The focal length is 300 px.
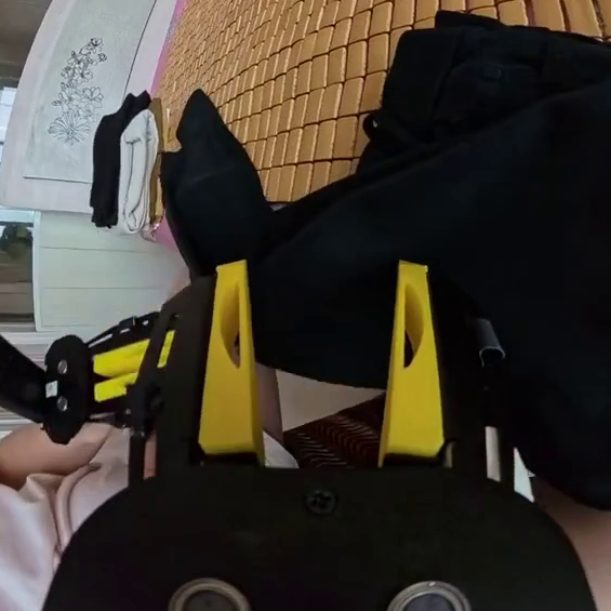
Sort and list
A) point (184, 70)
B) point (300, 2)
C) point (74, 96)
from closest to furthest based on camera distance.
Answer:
point (300, 2) < point (184, 70) < point (74, 96)

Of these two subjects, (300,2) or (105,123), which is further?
(105,123)

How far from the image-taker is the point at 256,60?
285 mm

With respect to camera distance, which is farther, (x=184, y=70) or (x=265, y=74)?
(x=184, y=70)

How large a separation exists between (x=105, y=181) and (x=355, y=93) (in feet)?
1.977

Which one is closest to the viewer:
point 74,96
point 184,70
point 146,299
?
point 184,70

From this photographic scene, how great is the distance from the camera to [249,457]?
6.4cm

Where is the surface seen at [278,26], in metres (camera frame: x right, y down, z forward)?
(-0.037, -0.321, 0.257)

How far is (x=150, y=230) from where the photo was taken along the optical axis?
61.9 cm

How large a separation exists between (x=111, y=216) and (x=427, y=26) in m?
0.649

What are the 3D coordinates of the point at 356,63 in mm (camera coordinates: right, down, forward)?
(38, -186, 185)

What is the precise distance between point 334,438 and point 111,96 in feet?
3.662

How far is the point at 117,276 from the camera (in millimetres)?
1041

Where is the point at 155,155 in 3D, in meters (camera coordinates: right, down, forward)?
(-0.325, -0.307, 0.547)

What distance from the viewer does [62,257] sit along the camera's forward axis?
89.4 centimetres

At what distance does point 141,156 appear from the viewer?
0.511 m

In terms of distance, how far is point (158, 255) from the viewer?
1.113 meters

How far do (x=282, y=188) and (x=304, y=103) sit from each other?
8.1 cm

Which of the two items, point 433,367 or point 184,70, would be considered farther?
point 184,70

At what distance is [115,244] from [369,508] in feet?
3.996

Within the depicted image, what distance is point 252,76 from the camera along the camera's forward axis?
0.292 metres

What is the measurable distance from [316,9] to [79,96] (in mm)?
923

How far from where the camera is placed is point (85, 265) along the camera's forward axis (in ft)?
3.131
